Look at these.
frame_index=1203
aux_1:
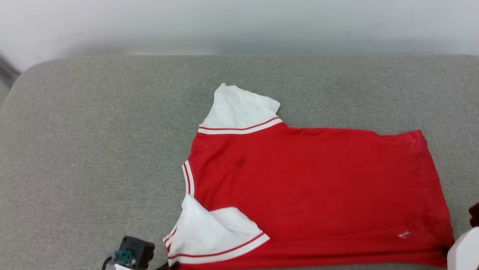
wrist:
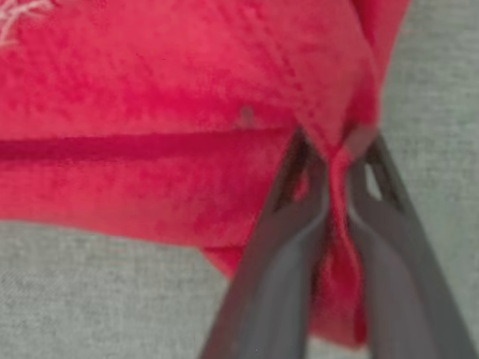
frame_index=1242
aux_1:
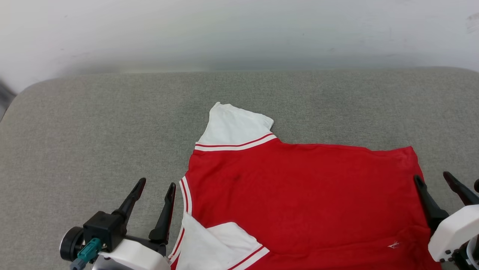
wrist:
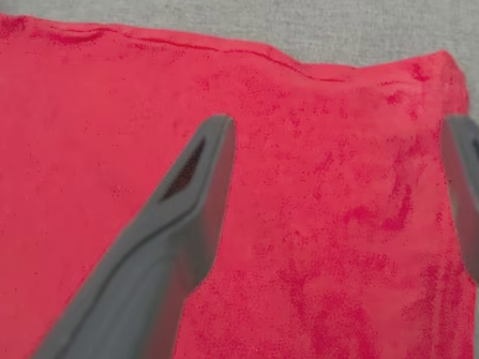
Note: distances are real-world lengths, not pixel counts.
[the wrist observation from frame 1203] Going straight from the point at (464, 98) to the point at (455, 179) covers 2.1 cm.
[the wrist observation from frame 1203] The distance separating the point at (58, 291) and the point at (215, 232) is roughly 5.0 cm.
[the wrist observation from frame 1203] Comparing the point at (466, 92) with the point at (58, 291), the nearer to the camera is the point at (466, 92).
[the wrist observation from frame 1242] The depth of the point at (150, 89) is 26.5 cm.
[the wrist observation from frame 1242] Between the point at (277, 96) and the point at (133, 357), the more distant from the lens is the point at (277, 96).
